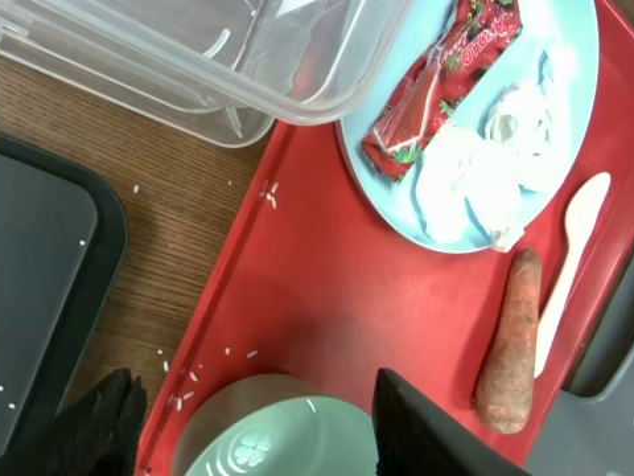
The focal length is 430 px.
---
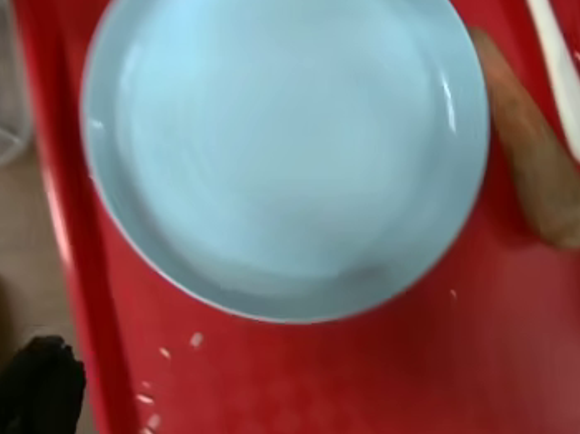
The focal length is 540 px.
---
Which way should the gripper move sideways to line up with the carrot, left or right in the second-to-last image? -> right
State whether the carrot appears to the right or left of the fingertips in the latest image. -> right
